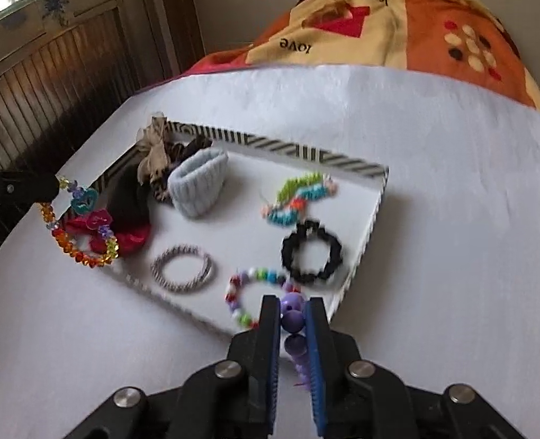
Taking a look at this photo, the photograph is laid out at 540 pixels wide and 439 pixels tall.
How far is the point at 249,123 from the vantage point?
1.451 ft

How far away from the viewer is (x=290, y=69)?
1.527 feet

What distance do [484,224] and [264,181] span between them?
26.3 centimetres

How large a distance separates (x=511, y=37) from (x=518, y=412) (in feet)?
2.395

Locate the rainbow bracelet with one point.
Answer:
[82, 231]

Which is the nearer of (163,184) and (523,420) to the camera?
(523,420)

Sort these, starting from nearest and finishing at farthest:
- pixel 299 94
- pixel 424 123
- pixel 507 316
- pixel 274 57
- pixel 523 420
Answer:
pixel 523 420
pixel 507 316
pixel 424 123
pixel 299 94
pixel 274 57

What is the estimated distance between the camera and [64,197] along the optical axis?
0.417 m

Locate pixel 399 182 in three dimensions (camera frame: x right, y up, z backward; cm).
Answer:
(15.3, 4.4, -36.2)

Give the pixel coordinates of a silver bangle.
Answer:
(183, 269)

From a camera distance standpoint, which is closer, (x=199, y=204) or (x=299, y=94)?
(x=199, y=204)

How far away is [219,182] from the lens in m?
0.364

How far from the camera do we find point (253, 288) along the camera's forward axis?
29.1 centimetres

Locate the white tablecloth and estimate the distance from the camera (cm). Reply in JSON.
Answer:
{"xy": [487, 205], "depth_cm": 32.4}

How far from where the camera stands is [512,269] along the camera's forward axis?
26.5 centimetres

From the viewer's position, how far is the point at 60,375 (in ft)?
0.794

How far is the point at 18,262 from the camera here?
343 millimetres

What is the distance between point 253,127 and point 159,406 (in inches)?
16.18

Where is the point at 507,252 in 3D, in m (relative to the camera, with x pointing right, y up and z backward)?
(0.254, -0.036, -0.279)

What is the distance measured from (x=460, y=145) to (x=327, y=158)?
0.186 m
